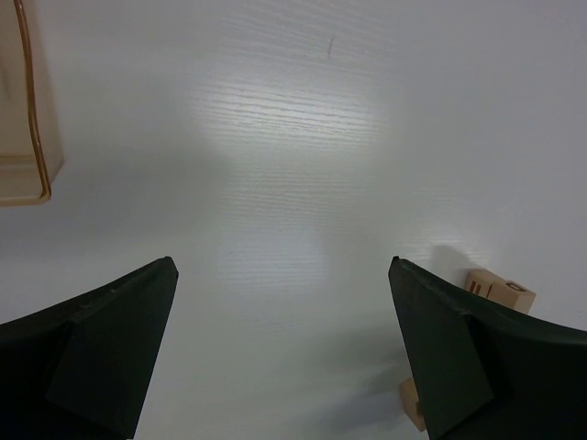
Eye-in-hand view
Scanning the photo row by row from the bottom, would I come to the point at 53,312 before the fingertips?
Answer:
yes
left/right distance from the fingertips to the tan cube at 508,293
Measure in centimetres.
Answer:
22.3 centimetres to the right
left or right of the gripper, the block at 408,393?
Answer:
right
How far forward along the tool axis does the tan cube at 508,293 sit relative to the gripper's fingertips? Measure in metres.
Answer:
0.093 metres
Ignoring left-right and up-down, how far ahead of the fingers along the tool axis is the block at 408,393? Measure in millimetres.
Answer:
31 millimetres
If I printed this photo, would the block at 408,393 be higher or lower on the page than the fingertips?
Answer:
lower
